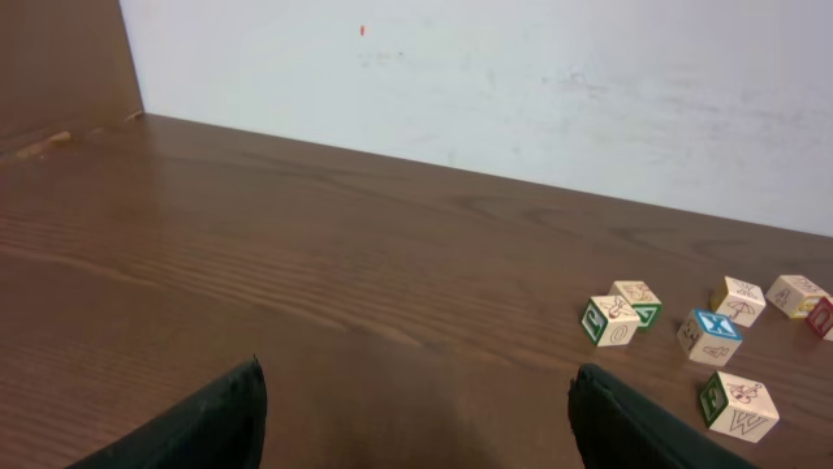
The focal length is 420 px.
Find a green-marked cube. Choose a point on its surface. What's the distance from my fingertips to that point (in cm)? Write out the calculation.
Where the fingertips would meet: pixel (414, 385), depth ≈ 9.5 cm
Green-marked cube: pixel (631, 288), depth ≈ 36.5 cm
Forward = object depth - fingertip depth = 36.5 - 9.5 = 27.0 cm
Right of the fingertips ≈ 18.6 cm
Down from the fingertips ≈ 1.2 cm
Total distance = √(forward² + right² + down²) = √(27.0² + 18.6² + 1.2²) = 32.8 cm
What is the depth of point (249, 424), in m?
0.089
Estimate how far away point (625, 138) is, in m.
0.546
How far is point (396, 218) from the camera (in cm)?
48.1
